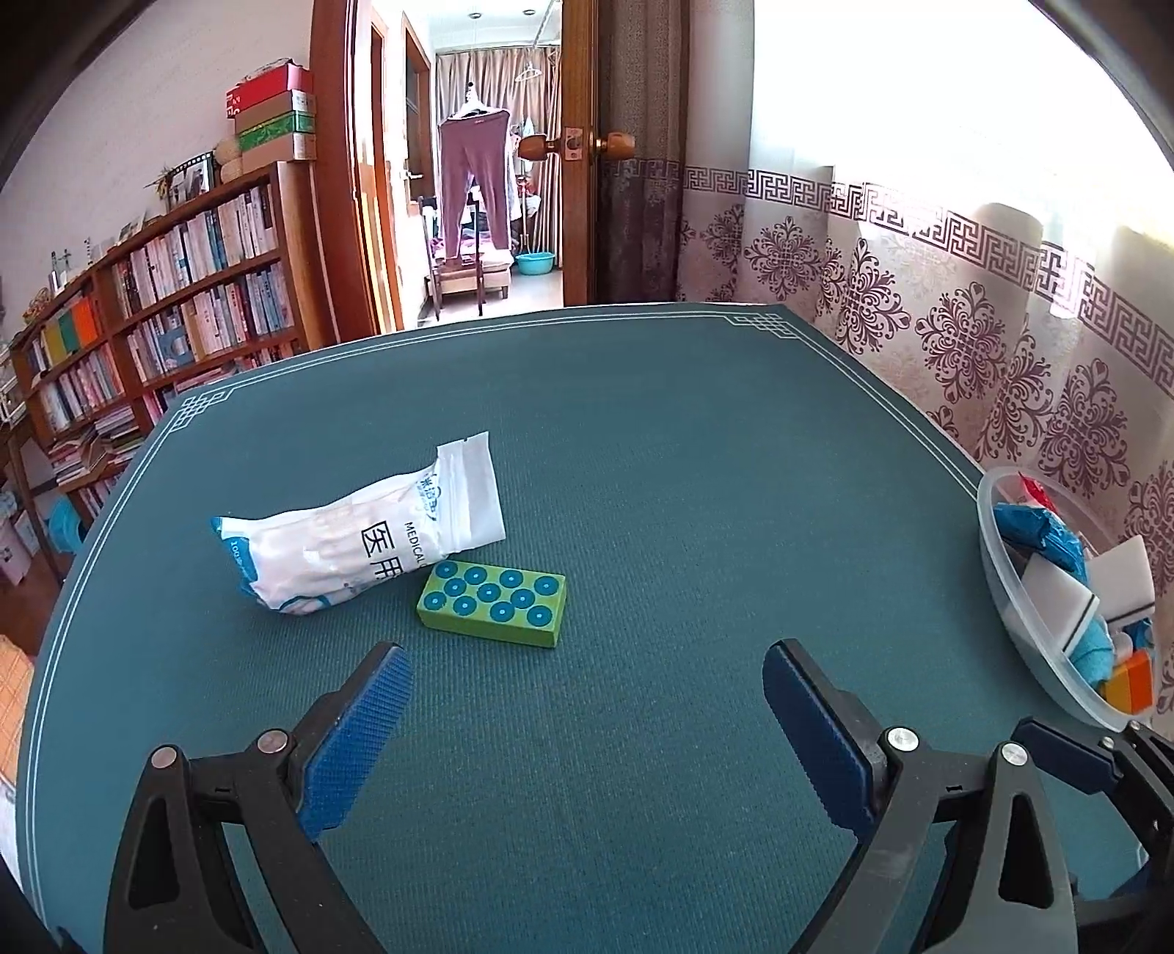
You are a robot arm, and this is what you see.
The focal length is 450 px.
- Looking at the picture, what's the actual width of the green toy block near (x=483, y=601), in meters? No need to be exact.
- Around 0.03 meters, I'd say.
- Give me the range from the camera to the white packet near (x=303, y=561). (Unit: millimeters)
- Somewhere near 158 millimeters.
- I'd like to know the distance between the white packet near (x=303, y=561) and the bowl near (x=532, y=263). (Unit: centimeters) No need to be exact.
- It's about 397 centimeters.
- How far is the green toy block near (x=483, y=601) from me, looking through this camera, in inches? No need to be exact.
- The camera is 7 inches from the green toy block near (x=483, y=601).
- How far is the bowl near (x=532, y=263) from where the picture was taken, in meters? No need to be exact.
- Roughly 3.44 meters.
